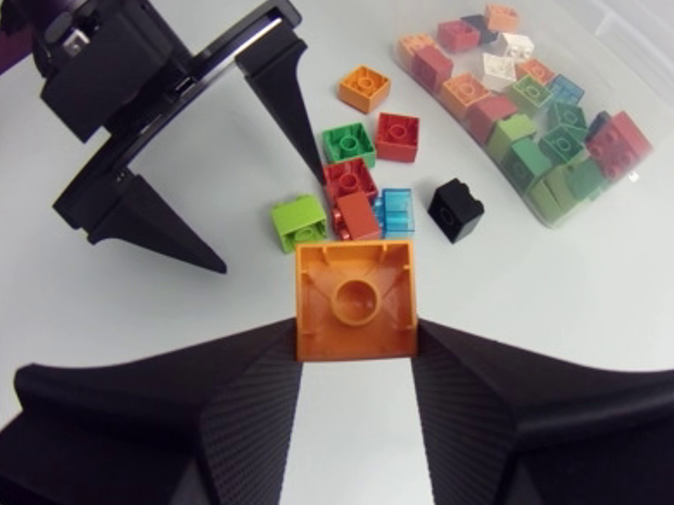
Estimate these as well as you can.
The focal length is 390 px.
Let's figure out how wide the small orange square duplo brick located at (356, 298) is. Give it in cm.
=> approximately 3.0 centimeters
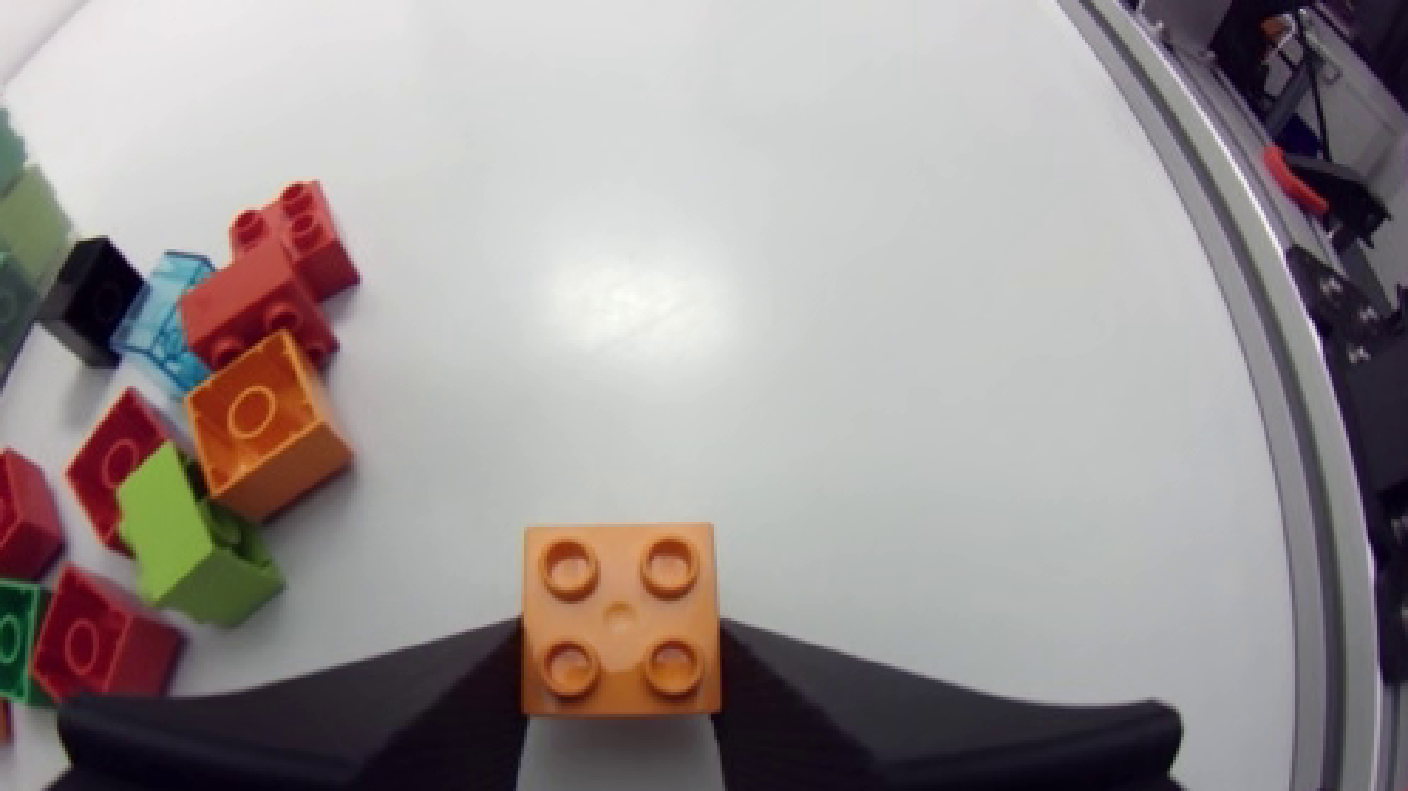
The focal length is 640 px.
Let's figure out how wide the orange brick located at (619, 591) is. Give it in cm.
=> approximately 3.1 centimeters
